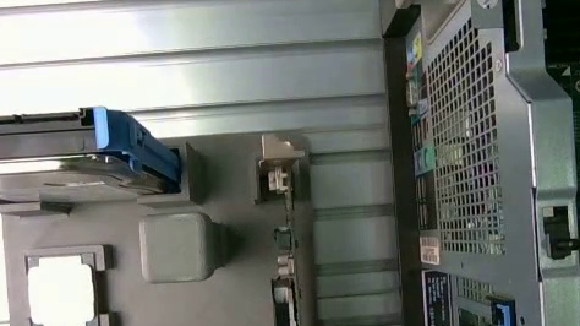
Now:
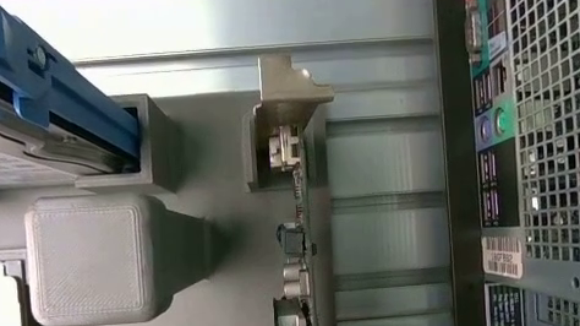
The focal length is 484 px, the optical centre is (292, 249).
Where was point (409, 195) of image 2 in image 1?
[369, 207]
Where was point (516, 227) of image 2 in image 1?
[436, 230]
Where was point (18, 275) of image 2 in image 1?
[92, 263]
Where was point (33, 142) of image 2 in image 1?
[127, 179]
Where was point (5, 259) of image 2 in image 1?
[82, 252]
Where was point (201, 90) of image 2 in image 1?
[219, 131]
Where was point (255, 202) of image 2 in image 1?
[258, 212]
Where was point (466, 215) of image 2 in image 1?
[408, 221]
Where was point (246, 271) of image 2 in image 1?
[252, 261]
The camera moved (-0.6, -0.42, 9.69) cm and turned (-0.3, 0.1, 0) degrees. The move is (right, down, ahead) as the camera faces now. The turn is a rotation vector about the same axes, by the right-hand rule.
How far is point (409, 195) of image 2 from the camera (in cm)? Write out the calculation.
Same point in image 1: (369, 207)
Lens distortion: small
Without the rotation = (369, 207) rotated by (0.3, -0.1, 0) degrees = (368, 204)
Parallax in x = 368 - 409 = -41 px
Pixels from centre = 368 - 292 = 76 px
Depth = (focal length × move right - pixels from centre × move ahead) / parallax = (484 × (-0.6) - 76 × 9.69) / (-41) = (-290.4 - 736.44) / (-41) = -1026.84 / (-41) = 25.0 cm
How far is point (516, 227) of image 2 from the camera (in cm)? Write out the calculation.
Same point in image 1: (436, 230)
Lens distortion: small
Without the rotation = (436, 230) rotated by (0.3, -0.1, 0) degrees = (435, 227)
Parallax in x = 435 - 516 = -81 px
Pixels from centre = 435 - 292 = 143 px
Depth = (focal length × move right - pixels from centre × move ahead) / parallax = (484 × (-0.6) - 143 × 9.69) / (-81) = (-290.4 - 1385.67) / (-81) = -1676.07 / (-81) = 20.7 cm
